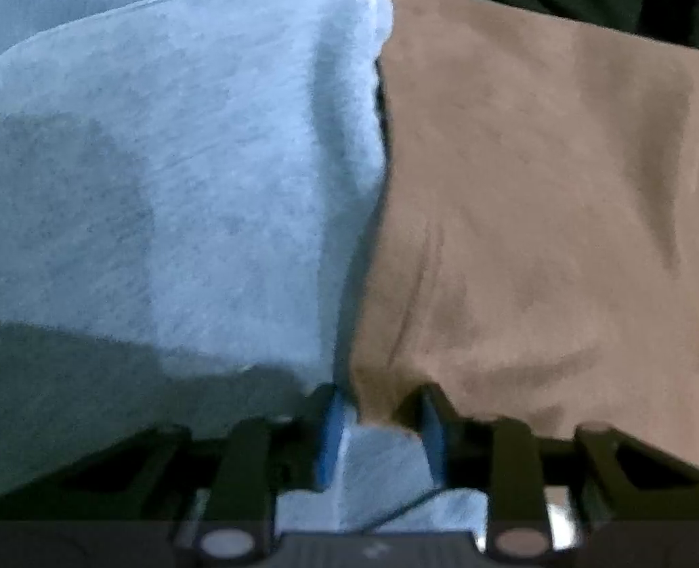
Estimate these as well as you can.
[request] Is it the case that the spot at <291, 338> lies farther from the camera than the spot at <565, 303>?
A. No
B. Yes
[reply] A
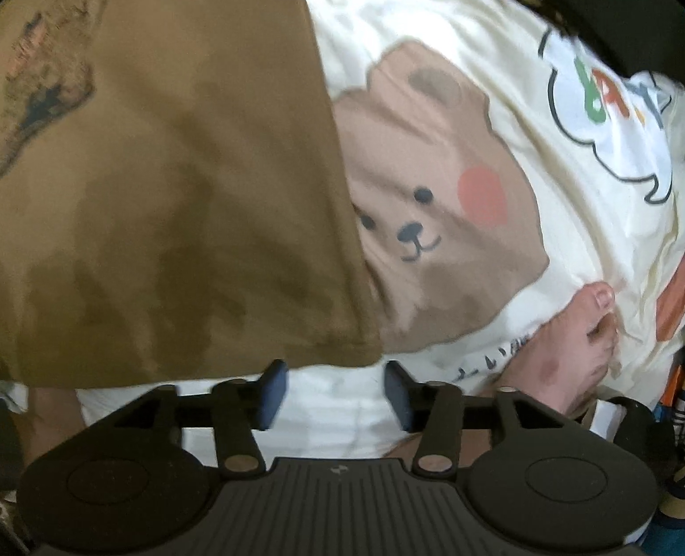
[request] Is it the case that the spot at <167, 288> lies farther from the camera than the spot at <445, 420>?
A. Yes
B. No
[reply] A
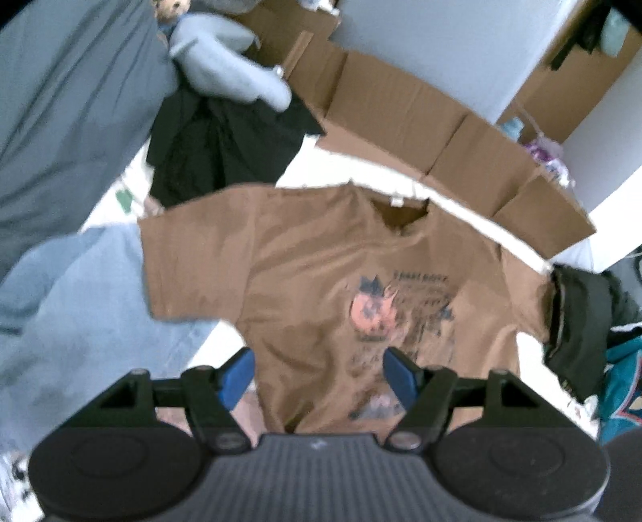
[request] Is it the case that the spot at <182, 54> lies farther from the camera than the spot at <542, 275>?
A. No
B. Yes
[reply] A
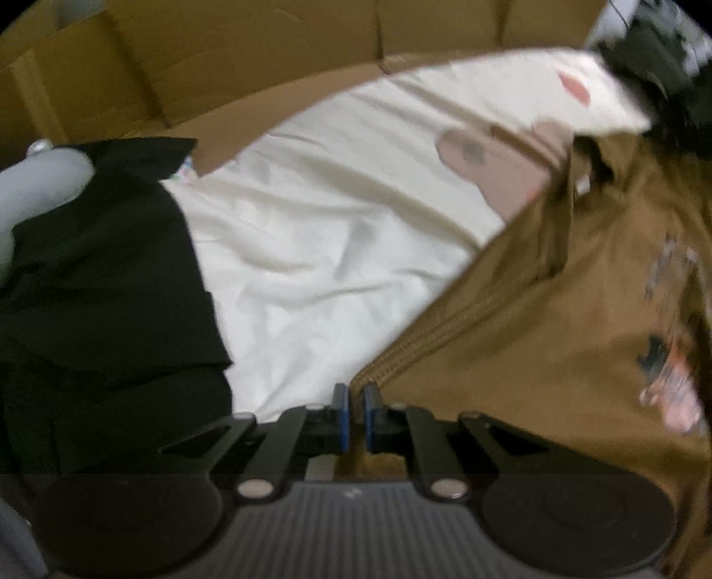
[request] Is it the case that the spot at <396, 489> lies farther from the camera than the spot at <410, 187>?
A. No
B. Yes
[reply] A
